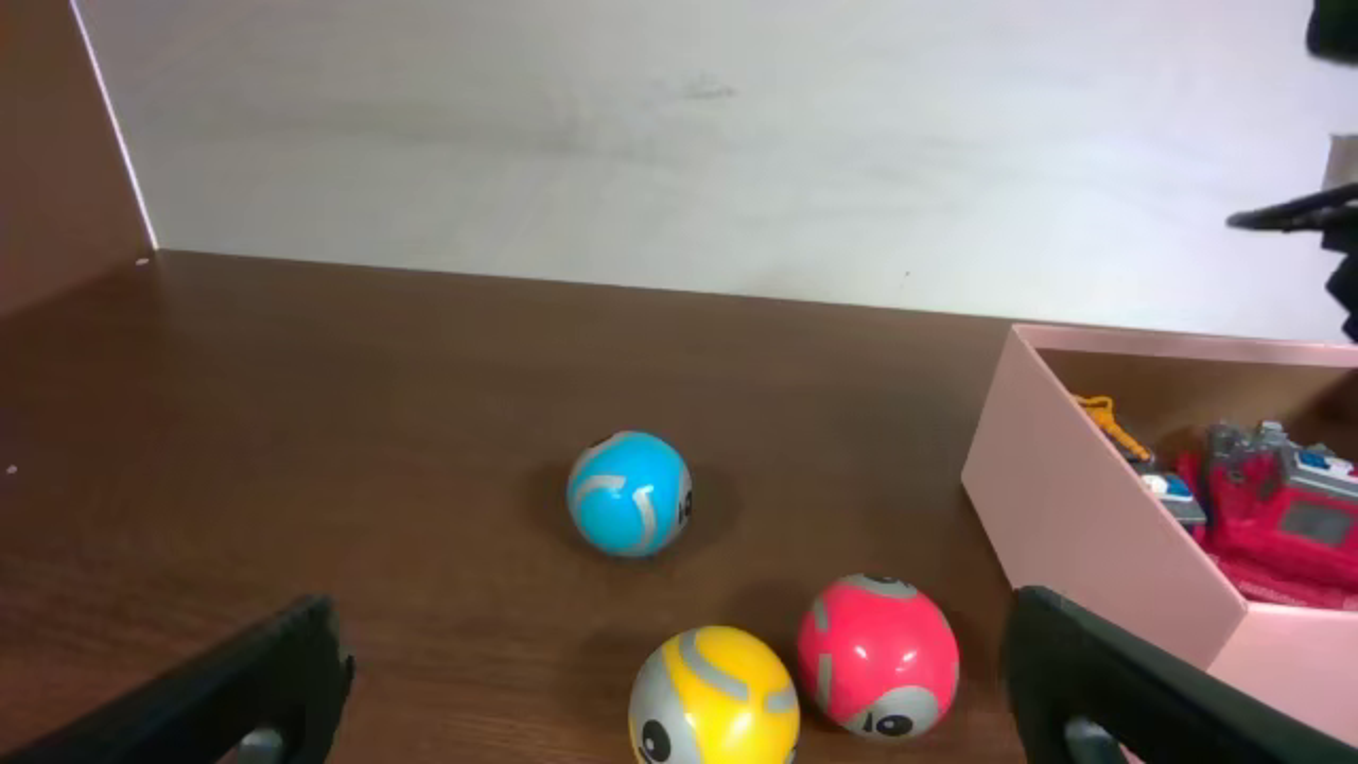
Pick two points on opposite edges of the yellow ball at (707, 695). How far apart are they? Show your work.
Real size ≈ 5.5 cm
Opposite edges: (633, 695), (794, 695)
Apparent size = 794 − 633 = 161 px
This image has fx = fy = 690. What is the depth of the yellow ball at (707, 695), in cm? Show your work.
Depth = focal length × real size / apparent size = 690 × 5.5 / 161 = 23.6 cm
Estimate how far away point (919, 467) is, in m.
0.420
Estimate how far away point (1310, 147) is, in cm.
52.8
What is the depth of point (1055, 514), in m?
0.304
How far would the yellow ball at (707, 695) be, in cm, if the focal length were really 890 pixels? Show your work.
Depth = focal length × real size / apparent size = 890 × 5.5 / 161 = 30.4 cm
